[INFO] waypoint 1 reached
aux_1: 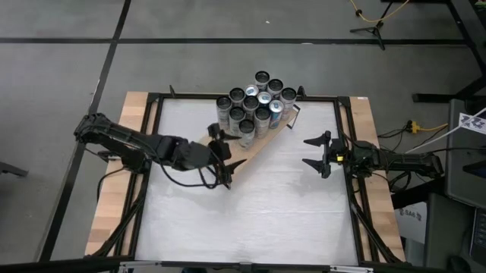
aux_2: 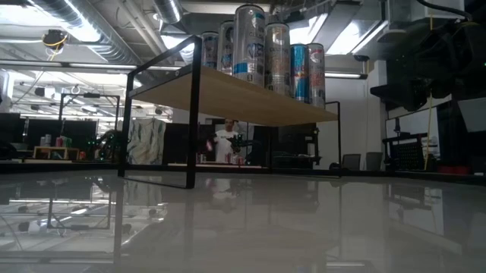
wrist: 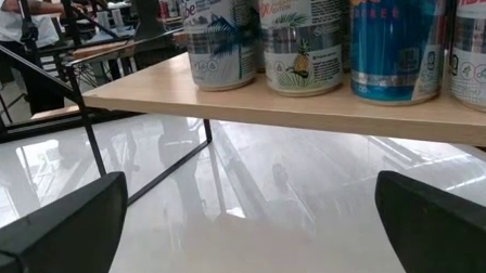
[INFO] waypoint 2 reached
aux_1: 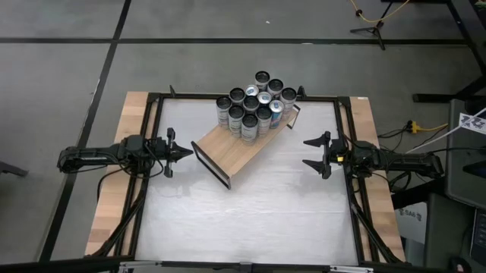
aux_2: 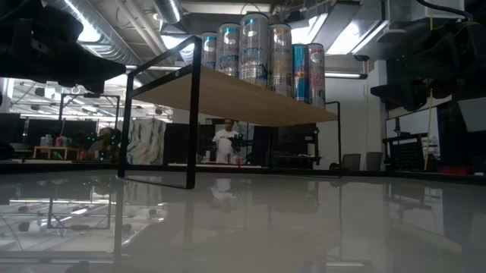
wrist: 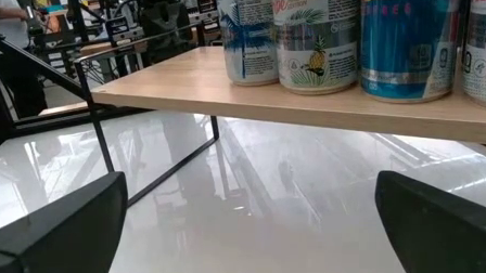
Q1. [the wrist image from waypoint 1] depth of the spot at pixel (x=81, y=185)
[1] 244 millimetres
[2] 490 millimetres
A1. [2]

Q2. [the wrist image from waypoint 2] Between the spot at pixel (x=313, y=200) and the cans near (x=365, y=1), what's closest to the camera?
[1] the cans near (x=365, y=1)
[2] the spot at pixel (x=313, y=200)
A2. [1]

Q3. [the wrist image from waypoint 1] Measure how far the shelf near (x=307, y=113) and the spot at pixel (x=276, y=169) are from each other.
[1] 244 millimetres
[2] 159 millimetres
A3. [1]

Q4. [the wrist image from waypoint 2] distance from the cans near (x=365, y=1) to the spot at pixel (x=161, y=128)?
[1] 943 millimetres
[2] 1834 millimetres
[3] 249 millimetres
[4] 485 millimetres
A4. [4]

